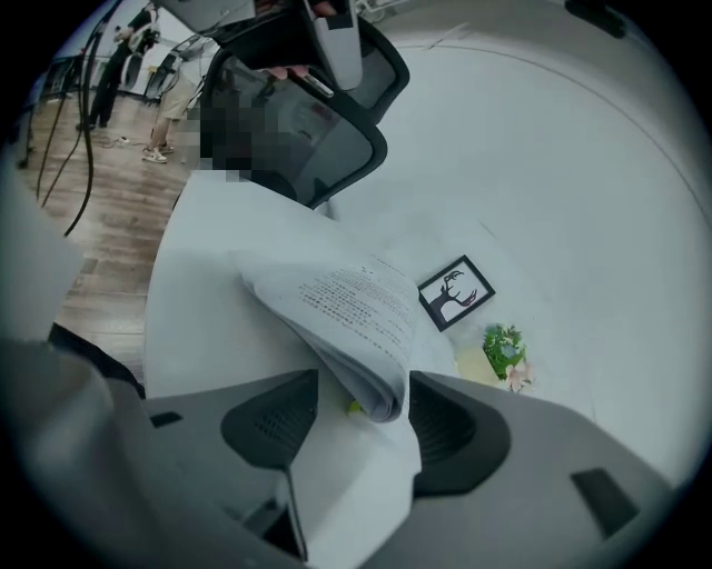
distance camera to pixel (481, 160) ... 17 in
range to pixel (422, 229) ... 22 in
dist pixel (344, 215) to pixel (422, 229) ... 16 in
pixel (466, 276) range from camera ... 18 in
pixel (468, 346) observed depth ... 17 in
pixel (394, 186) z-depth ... 26 in
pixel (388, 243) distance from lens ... 25 in
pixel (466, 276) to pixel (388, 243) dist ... 12 in
